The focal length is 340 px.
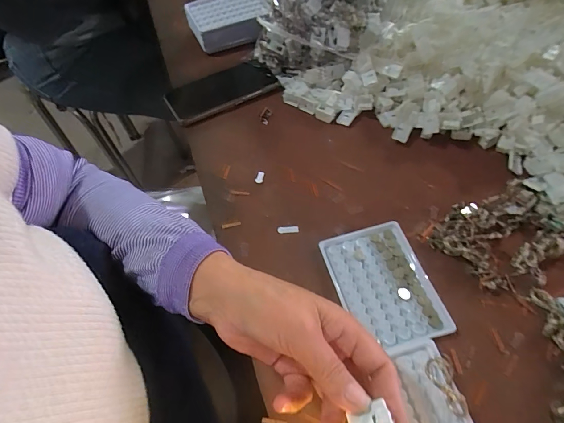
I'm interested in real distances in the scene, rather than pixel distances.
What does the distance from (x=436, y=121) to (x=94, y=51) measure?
3.135 feet

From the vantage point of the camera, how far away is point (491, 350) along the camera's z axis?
0.31 metres

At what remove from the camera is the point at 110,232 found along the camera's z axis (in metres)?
0.30

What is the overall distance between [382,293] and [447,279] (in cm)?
7.6

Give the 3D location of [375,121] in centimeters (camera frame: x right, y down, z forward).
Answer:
(13.6, -12.9, 49.5)

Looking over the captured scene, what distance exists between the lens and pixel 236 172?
0.45 metres

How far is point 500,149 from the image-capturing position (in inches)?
17.49

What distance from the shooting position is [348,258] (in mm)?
364

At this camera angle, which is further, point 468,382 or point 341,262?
point 341,262

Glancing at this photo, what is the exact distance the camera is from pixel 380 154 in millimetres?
455

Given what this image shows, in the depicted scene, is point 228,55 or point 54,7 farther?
point 54,7

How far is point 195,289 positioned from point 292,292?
77 millimetres

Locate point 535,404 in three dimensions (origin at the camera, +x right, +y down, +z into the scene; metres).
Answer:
(0.221, 0.168, 0.280)

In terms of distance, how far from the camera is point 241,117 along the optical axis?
51.0 cm

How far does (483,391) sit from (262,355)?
0.20 meters

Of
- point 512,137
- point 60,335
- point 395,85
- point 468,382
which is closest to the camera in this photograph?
point 60,335

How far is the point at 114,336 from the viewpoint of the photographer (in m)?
0.24

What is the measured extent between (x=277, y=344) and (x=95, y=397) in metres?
0.12

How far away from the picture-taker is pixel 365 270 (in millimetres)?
356

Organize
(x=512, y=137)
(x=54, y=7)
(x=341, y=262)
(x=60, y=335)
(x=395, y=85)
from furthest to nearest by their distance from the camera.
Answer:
(x=54, y=7) → (x=395, y=85) → (x=512, y=137) → (x=341, y=262) → (x=60, y=335)

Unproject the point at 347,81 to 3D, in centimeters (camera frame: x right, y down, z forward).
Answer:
(9.2, -18.2, 48.4)

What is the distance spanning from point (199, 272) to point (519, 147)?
0.42 meters

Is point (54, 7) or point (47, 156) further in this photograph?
point (54, 7)
